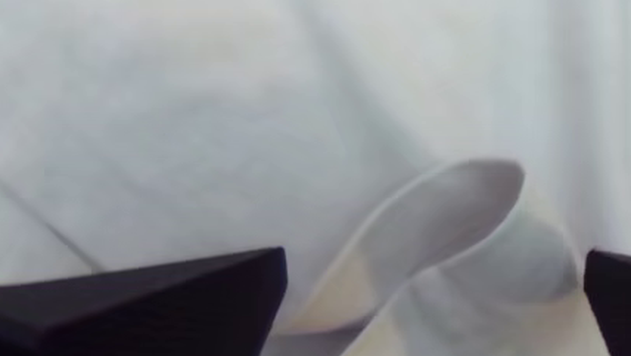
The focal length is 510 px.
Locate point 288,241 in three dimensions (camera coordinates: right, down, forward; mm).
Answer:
(-7, 16, 132)

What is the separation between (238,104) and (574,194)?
101 millimetres

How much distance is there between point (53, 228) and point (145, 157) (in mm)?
31

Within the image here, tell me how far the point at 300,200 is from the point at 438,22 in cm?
6.6

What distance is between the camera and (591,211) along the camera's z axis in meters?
0.134

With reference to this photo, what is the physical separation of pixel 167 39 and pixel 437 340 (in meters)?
0.105

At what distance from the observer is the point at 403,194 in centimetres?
12.9

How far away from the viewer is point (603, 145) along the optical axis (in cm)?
13.2

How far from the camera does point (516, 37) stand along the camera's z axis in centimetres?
14.8

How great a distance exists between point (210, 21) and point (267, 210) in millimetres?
51

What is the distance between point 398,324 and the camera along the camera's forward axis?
128 mm

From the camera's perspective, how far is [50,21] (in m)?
0.119

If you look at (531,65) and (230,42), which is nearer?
(230,42)

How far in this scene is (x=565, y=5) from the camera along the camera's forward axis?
0.144m

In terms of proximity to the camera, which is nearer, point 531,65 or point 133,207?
point 133,207

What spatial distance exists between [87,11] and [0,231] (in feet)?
0.201

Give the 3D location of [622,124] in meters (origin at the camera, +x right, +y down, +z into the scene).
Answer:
(0.091, -0.015, 0.132)

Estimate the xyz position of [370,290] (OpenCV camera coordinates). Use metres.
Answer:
(0.014, 0.029, 0.130)

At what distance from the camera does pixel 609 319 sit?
8.7 centimetres

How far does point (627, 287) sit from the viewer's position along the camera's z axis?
8.0 centimetres
